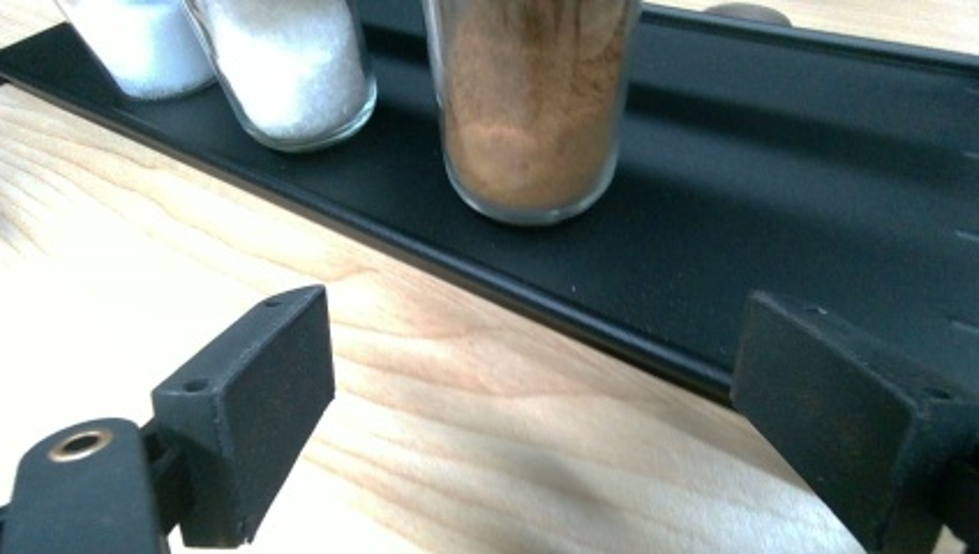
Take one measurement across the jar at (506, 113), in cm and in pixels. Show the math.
True span: about 5.7 cm
Opposite edges: (439, 113), (622, 113)
Span in the image = 622 - 439 = 183 px
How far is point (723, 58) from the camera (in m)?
0.23
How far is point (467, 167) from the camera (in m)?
0.17
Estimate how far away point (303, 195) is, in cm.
19.0
